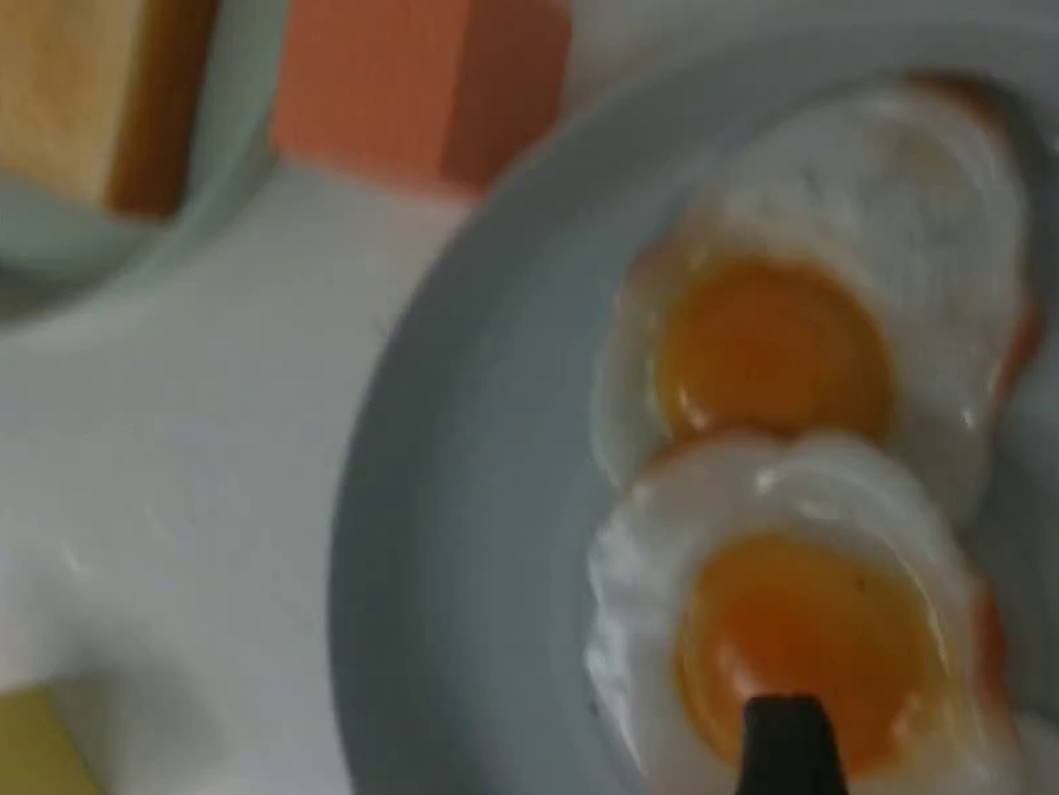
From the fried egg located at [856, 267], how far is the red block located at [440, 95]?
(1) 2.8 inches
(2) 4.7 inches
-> (1)
